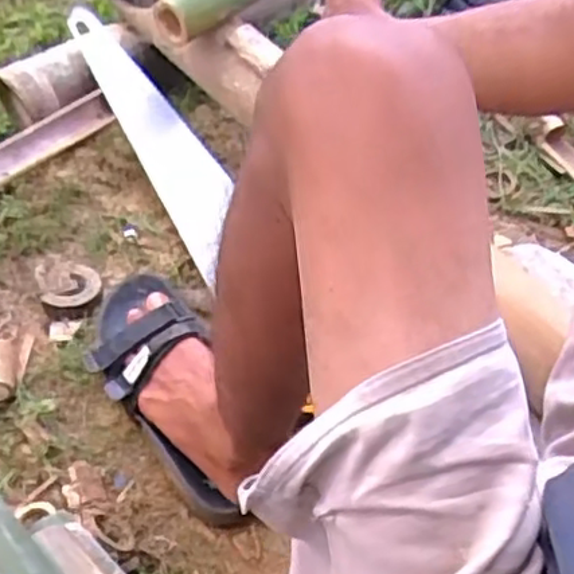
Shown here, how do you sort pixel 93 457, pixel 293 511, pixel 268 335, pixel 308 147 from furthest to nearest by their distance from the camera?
pixel 93 457, pixel 268 335, pixel 293 511, pixel 308 147

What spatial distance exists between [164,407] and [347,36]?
48.4 centimetres

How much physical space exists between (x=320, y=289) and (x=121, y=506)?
0.468 meters

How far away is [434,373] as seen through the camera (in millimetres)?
389

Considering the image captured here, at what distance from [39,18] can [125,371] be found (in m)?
0.610

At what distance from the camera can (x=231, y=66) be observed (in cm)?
89.0

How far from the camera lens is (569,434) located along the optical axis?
57.9 centimetres

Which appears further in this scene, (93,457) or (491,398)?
(93,457)

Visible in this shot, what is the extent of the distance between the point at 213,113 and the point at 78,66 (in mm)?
180

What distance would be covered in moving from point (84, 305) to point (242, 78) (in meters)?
0.305

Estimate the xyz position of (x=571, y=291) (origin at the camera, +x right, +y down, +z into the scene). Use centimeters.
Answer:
(29.3, 0.4, 84.4)

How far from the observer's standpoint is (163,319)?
0.845 m

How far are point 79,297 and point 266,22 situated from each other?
481 mm

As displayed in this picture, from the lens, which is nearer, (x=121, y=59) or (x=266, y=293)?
(x=266, y=293)

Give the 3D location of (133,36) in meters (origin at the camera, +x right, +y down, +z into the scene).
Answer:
(-0.196, -0.320, 1.023)

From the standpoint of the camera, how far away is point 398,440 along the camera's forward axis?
38.8 centimetres

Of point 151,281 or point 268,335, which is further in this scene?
point 151,281

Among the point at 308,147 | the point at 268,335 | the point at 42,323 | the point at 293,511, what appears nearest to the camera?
the point at 308,147

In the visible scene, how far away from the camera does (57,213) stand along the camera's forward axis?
964 millimetres

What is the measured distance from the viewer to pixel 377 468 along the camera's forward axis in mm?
394

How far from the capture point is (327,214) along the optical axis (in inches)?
15.65

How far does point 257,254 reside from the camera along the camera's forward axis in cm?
48.4

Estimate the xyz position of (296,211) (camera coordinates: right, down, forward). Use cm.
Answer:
(0.5, -3.8, 41.2)
